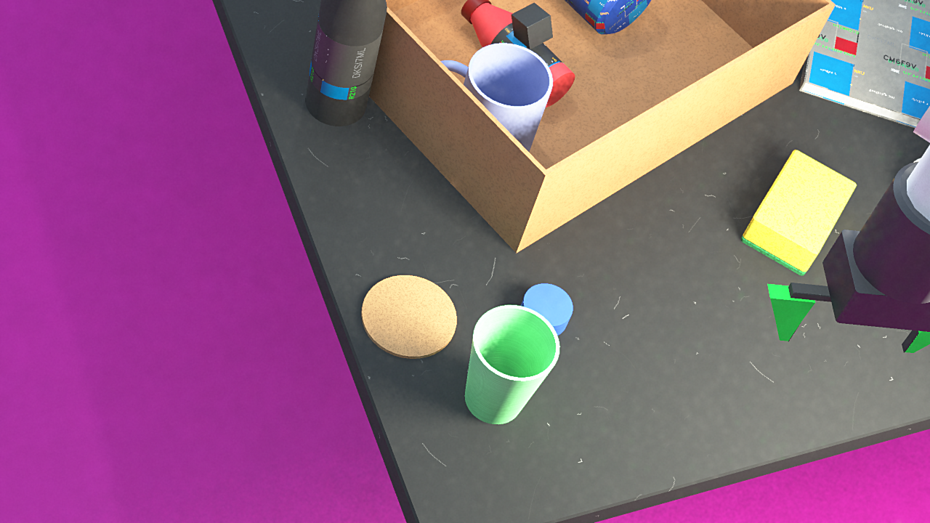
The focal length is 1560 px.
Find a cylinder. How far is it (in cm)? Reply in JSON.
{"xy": [550, 304], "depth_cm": 140.1}
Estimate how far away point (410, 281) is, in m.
1.41
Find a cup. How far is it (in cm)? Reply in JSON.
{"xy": [510, 354], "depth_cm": 134.5}
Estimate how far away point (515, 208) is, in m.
1.42
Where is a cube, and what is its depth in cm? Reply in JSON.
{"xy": [532, 25], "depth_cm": 150.8}
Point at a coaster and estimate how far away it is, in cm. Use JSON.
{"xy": [408, 317], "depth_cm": 138.5}
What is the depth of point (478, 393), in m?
1.31
